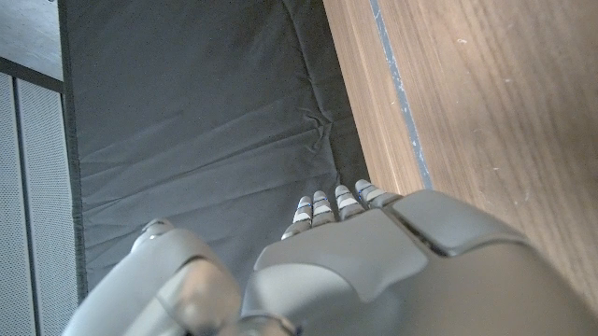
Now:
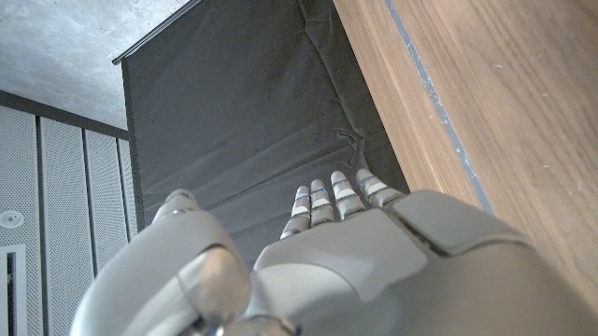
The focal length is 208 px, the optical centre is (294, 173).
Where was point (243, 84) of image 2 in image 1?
[205, 46]
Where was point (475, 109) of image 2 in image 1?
[433, 96]
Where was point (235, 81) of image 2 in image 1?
[197, 41]
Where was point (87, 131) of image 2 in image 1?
[19, 80]
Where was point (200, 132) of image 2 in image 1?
[152, 96]
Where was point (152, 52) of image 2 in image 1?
out of view
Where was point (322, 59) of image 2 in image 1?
[296, 29]
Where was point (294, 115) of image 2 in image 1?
[260, 89]
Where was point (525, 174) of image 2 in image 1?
[474, 175]
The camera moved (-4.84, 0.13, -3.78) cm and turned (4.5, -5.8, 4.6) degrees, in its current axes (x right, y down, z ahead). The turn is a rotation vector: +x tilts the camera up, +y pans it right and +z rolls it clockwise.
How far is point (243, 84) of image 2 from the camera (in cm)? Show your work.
In image 1: (205, 46)
Lens distortion: small, but non-square pixels can throw off triangulation
Depth ≈ 68.3 cm
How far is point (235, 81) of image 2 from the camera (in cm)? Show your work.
In image 1: (197, 41)
Lens distortion: small, but non-square pixels can throw off triangulation
Depth ≈ 69.5 cm
